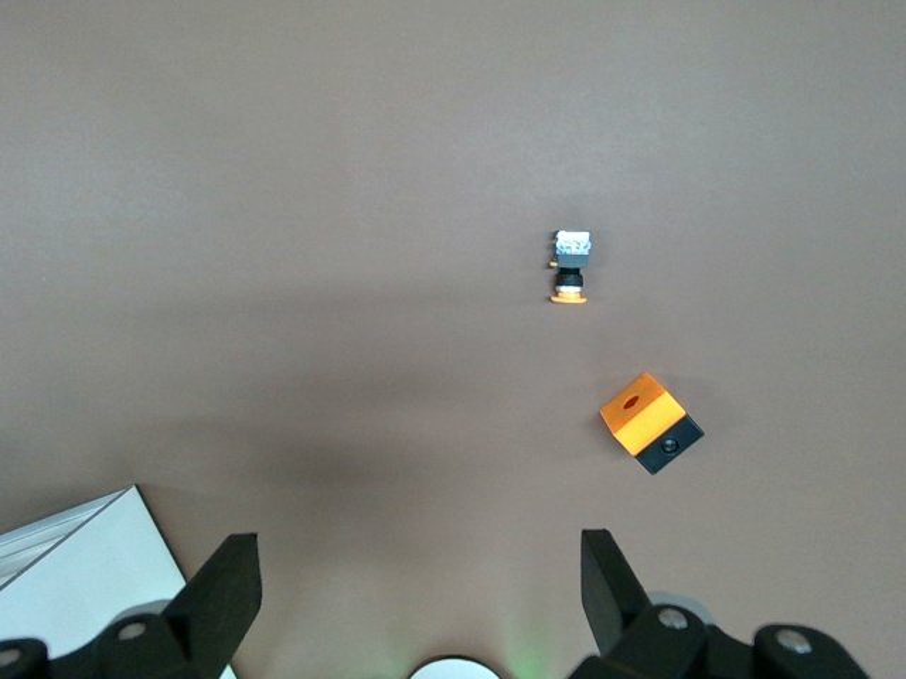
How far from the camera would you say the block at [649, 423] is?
56.6 centimetres
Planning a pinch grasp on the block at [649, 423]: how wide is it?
9.0 centimetres
